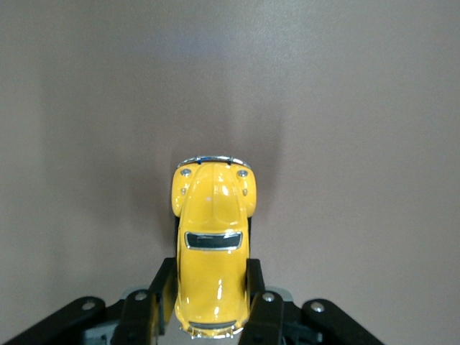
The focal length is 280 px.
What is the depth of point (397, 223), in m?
0.184
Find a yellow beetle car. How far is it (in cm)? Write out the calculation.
Location: (213, 193)
Opposite edges: (177, 246), (249, 246)
Size in pixels = 249 - 177 = 72 px
Physical size ≈ 3.9 cm
Depth = focal length × physical size / size in pixels = 280 × 3.9 / 72 = 15.2 cm
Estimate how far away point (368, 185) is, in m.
0.178
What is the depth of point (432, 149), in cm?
17.8
